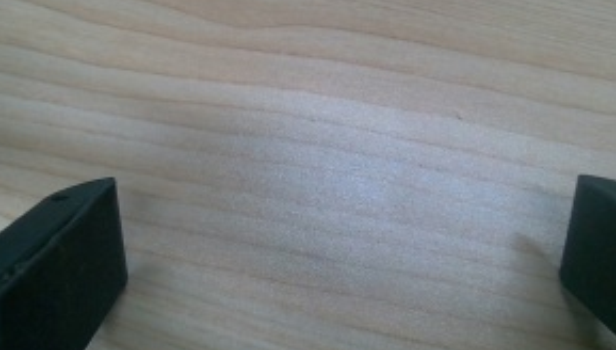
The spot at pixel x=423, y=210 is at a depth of 13.0 centimetres.
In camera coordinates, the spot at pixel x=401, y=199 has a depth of 13.1 centimetres.
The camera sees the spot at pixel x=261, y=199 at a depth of 13.1 centimetres.
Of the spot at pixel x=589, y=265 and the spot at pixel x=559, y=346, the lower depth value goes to the spot at pixel x=589, y=265.
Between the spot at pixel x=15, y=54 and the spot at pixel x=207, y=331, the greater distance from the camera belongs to the spot at pixel x=15, y=54.
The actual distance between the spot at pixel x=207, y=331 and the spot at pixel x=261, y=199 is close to 3.8 centimetres.
